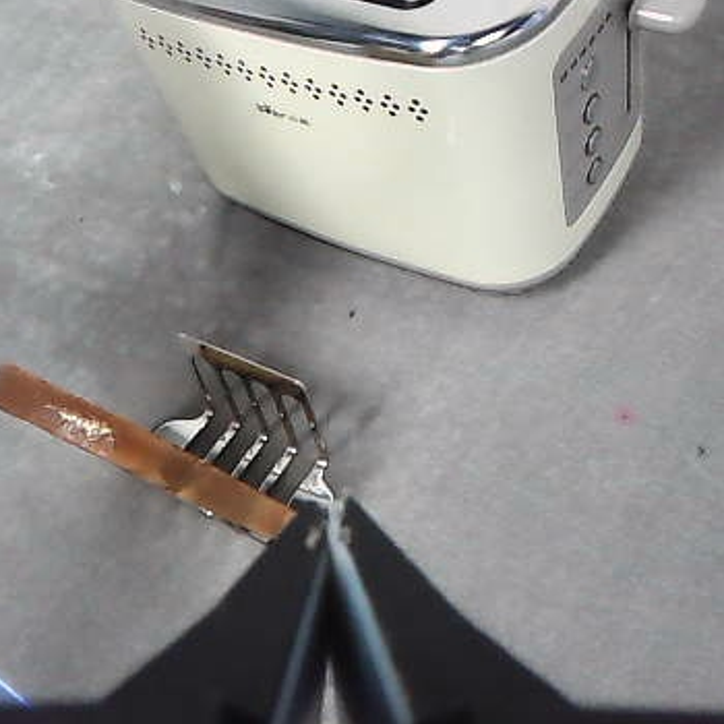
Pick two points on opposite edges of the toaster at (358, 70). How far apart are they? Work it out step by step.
Actual size ≈ 24.1 cm
Endpoints: (149, 70), (640, 70)
Size in the image = 640 - 149 = 491 px
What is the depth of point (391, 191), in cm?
45.0
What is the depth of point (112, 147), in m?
0.644
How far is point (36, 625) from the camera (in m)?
0.470
